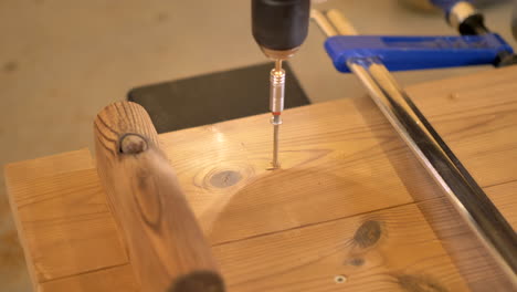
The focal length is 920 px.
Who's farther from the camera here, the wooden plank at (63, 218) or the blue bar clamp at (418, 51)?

blue bar clamp

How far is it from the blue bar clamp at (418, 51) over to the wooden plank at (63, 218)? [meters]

0.286

